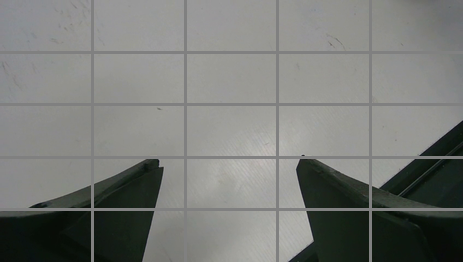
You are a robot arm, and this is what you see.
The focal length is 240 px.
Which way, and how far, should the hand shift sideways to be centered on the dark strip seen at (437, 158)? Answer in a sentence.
The left/right gap between the gripper fingers and the dark strip seen at (437, 158) measures 33.4 centimeters to the right.
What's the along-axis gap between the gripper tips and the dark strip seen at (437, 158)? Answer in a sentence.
Looking down the gripper's axis, the fingertips are behind the dark strip seen at (437, 158) by 13.5 centimeters.
